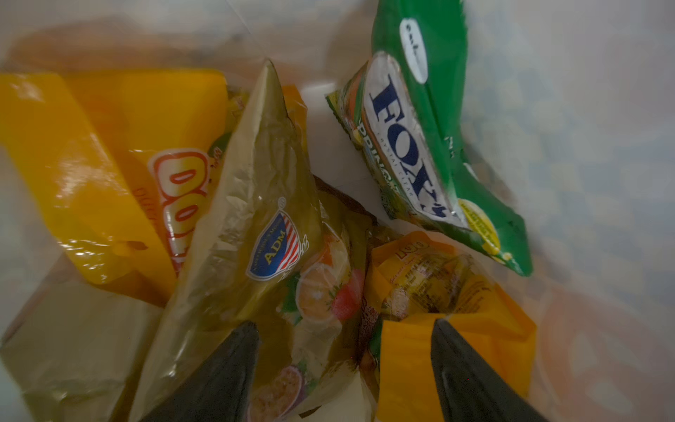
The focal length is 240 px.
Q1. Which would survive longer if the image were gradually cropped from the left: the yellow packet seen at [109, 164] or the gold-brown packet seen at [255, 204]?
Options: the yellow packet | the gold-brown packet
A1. the gold-brown packet

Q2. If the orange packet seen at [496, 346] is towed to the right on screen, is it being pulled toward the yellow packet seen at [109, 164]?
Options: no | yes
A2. no

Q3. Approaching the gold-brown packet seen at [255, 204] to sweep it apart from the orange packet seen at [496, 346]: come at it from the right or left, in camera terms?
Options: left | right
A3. right

